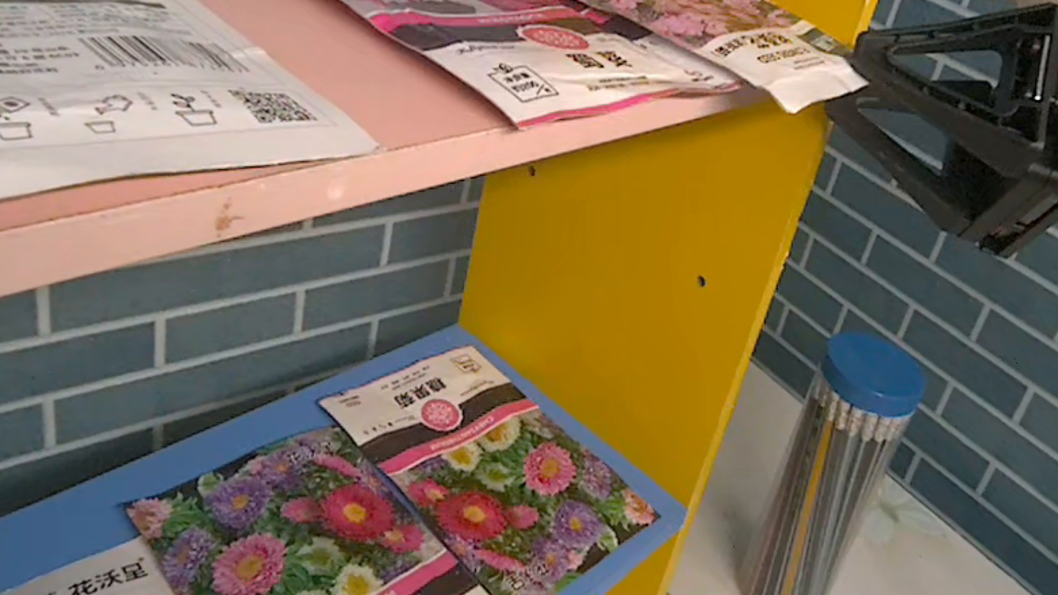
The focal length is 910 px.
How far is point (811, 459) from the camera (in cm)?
60.8
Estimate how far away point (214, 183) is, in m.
0.18
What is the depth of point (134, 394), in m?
0.57
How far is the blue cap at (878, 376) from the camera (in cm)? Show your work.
Real size ≈ 6.7 cm
Opposite edges: (824, 358), (922, 391)
Apparent size = √((922 - 824)² + (391 - 358)²) = 103 px
Depth = focal length · real size / apparent size = 910 · 6.7 / 103 = 59.2 cm
